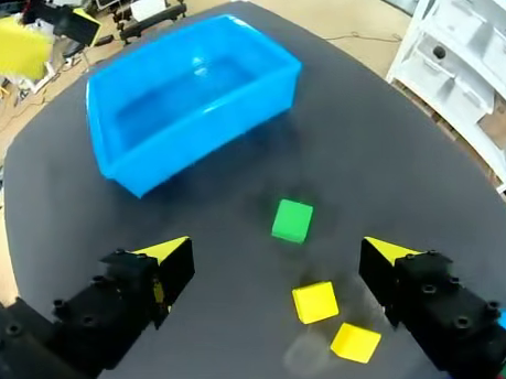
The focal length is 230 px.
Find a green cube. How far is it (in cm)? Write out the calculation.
Position in the image: (292, 220)
Edge pixels: (274, 216), (308, 225)
Size in pixels = sqrt((308 - 274)**2 + (225 - 216)**2) = 35 px
Real size ~ 3.0 cm
Distance = focal length * real size / size in pixels = 230 * 3.0 / 35 = 19.7 cm
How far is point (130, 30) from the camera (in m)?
1.38
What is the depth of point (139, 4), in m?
1.30
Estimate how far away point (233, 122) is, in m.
0.24
